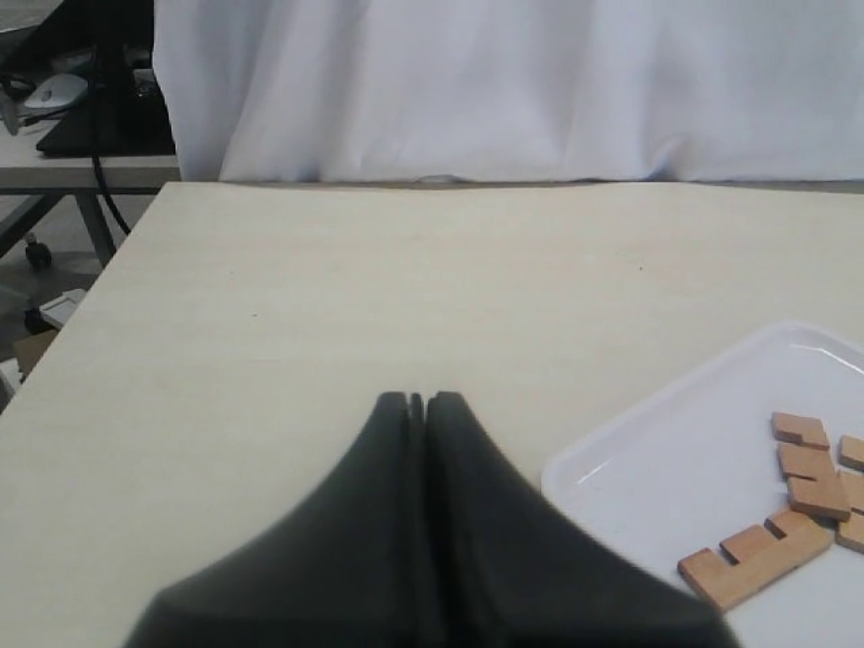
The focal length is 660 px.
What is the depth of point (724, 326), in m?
0.466
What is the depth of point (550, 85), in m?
0.635
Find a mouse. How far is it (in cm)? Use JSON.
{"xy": [58, 93], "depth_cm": 71.9}
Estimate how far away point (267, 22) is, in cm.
55.3
